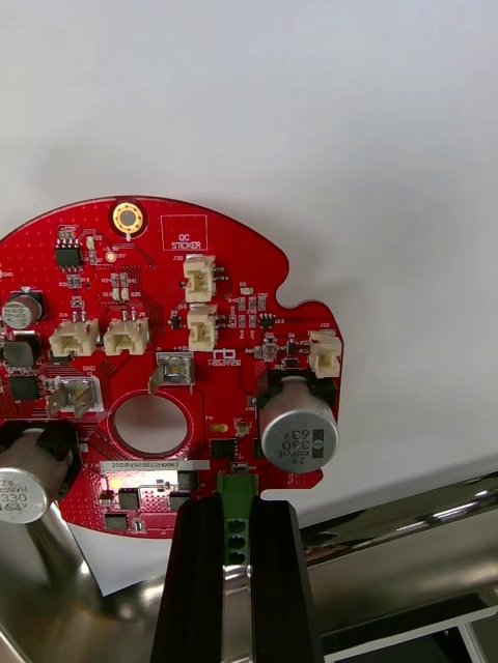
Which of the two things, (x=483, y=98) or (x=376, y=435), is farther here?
(x=376, y=435)

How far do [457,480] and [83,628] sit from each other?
14.1 cm

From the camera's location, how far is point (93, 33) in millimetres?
89

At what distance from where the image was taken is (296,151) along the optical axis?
4.04 inches

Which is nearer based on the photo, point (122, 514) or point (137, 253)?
point (137, 253)

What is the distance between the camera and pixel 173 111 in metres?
0.097

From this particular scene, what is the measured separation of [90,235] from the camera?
0.089m

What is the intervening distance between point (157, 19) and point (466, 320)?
0.383 feet

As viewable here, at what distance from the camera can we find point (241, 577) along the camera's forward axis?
0.472ft

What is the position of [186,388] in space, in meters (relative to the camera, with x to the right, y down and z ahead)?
(-0.013, 0.017, 0.104)

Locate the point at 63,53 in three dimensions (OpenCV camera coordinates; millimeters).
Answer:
(-39, -60, 90)

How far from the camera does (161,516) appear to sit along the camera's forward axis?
11.7 centimetres

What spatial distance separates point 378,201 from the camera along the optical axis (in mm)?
109

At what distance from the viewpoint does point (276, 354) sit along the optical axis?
0.102 metres

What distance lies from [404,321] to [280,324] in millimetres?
46

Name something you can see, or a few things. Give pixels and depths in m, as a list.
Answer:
- round red circuit board (165,353): 0.100 m

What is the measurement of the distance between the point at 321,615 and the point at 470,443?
7.8 cm

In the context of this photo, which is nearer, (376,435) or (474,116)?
(474,116)
